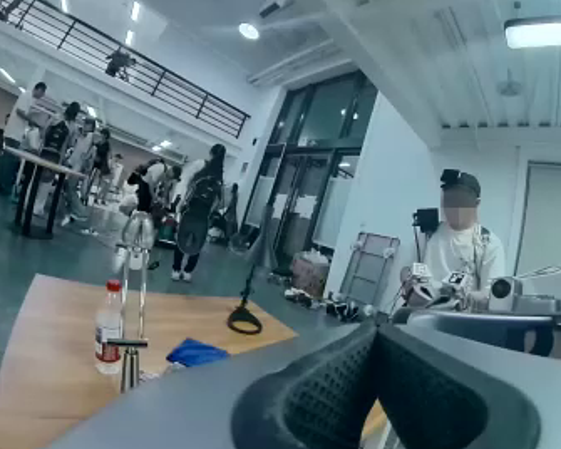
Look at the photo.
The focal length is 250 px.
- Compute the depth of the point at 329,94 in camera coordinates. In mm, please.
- Approximately 5165 mm.
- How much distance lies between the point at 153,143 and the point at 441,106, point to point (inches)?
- Approximately 238.8 in.
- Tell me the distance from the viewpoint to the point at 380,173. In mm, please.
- Around 3328 mm.
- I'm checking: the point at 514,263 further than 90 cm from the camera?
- yes
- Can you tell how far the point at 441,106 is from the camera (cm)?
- I'd estimate 217.8 cm.
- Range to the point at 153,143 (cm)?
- Roughly 594.9 cm from the viewpoint.
